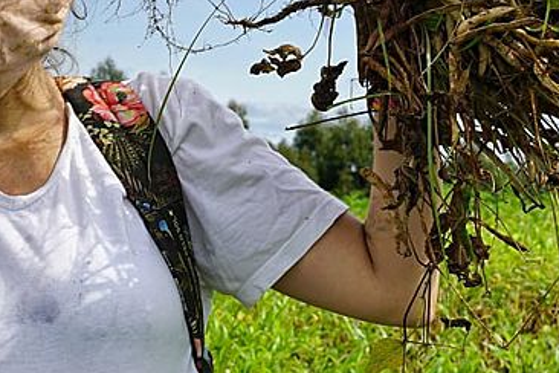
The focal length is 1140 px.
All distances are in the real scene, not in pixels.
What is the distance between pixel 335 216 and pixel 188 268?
227 millimetres

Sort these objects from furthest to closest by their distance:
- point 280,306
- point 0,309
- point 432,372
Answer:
1. point 280,306
2. point 432,372
3. point 0,309

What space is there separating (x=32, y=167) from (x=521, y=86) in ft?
2.62

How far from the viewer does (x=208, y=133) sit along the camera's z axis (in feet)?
5.62

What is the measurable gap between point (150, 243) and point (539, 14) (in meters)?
0.67

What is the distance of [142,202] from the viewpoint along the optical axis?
1.67m

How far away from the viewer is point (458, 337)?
4429mm

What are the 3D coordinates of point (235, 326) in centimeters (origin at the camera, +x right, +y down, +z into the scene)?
(-17, 55, 456)

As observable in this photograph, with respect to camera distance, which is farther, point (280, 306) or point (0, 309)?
point (280, 306)

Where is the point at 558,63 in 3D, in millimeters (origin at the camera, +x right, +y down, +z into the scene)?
(323, -142, 1302)

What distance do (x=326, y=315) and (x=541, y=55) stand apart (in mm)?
3883

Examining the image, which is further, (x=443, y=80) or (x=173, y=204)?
(x=173, y=204)

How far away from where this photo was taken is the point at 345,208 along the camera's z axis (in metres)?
1.68

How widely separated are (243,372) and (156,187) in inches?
92.4

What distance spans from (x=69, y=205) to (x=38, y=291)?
0.14 meters

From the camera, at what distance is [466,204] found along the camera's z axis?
1.40 m

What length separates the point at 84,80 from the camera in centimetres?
187

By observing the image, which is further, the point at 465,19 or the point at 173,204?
the point at 173,204

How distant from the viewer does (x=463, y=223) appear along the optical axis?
4.62ft

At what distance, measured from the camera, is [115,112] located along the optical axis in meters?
1.78

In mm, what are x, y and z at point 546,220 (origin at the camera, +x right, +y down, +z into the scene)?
(1835, 237, 7770)

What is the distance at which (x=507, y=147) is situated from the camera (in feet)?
4.56

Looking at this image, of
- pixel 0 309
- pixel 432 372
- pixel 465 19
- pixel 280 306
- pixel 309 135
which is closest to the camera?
pixel 465 19
